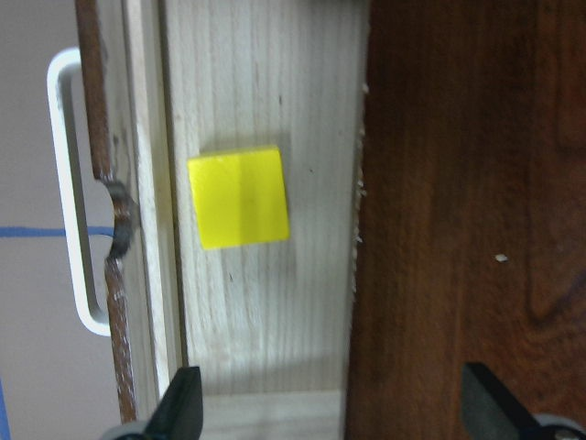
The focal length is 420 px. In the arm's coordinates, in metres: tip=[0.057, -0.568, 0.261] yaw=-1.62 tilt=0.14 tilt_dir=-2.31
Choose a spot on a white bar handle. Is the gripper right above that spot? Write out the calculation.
White bar handle: at (66, 63)
Spot straight below the gripper: (294, 267)
Error right in the image ≈ -0.118 m
Error up in the image ≈ 0.128 m
Image right, in the arm's axes = (cos(yaw), sin(yaw)) = (cos(-1.62), sin(-1.62)) = (-0.049, -0.999)
Image up, in the arm's axes = (-sin(yaw), cos(yaw)) = (0.999, -0.049)
Move = error right × image right + error up × image up = -0.118 × (-0.049, -0.999) + 0.128 × (0.999, -0.049) = (0.134, 0.112) m
New position = tip + move = (0.057, -0.568) + (0.134, 0.112) = (0.191, -0.456) m
Length of the move = √(0.134² + 0.112²) = 0.175 m
Lined up (within 0.02 m)? 0.175 ≥ 0.02, so no
